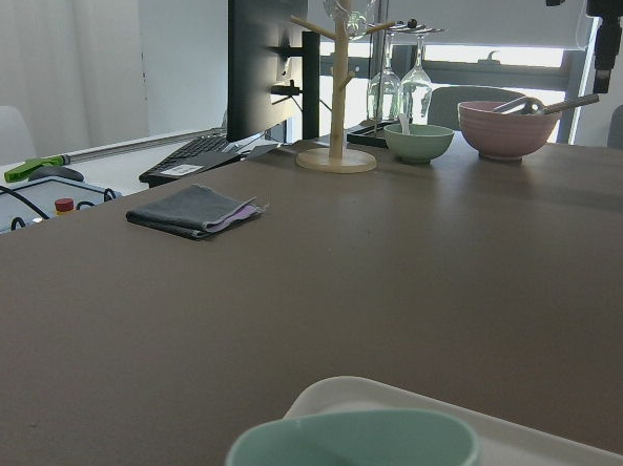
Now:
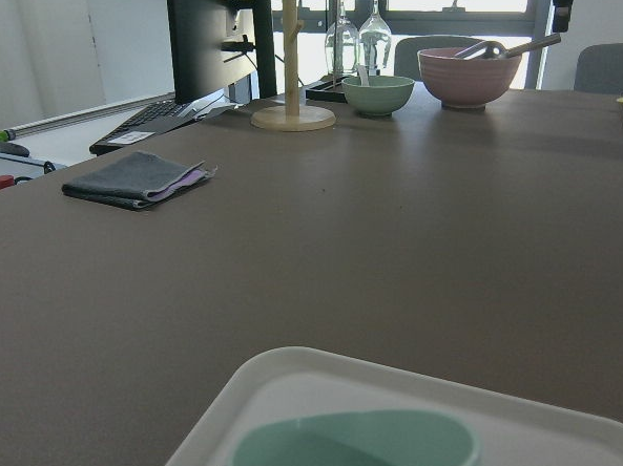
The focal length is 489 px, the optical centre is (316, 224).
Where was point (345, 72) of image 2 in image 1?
[383, 119]
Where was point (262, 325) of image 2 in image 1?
[317, 354]
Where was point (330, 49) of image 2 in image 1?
[372, 97]
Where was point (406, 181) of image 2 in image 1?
[446, 227]
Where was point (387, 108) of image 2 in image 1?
[427, 156]
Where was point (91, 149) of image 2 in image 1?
[142, 178]
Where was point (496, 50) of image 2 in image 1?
[535, 107]
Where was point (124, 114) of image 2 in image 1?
[169, 147]
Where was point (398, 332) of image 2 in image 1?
[445, 370]
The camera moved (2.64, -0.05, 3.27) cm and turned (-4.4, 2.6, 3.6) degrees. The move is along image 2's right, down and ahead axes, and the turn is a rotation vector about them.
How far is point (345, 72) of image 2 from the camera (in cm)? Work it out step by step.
In image 1: (383, 119)
Lens distortion: small
Without the rotation = (383, 119) rotated by (4.4, -2.6, -3.6) degrees = (354, 76)
Shift in x = 354 − 345 = 9 px, too small to triangulate
Depth by eye ≈ 114.8 cm
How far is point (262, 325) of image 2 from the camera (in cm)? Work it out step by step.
In image 1: (317, 354)
Lens distortion: small
Without the rotation = (317, 354) rotated by (4.4, -2.6, -3.6) degrees = (302, 315)
Shift in x = 302 − 262 = 40 px
Pixels from centre = 302 − 316 = -14 px
Depth = (focal length × move right − pixels from centre × move ahead) / shift = (489 × 2.64 − (-14) × 3.27) / 40 = (1290.96 − (-45.78)) / 40 = 1336.74 / 40 = 33.4 cm
